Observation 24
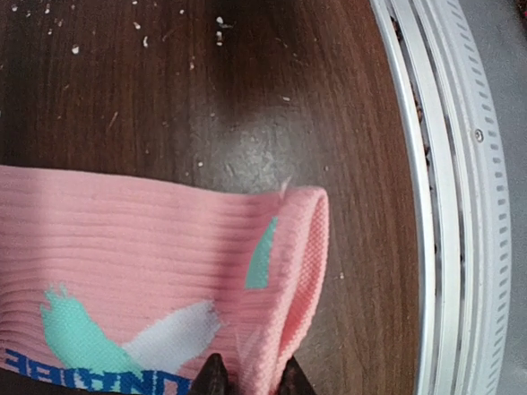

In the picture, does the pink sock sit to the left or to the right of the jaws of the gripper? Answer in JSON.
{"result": "left"}
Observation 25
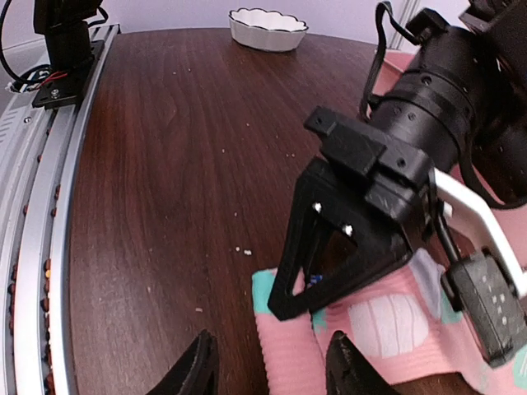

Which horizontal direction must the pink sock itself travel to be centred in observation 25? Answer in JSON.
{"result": "left"}
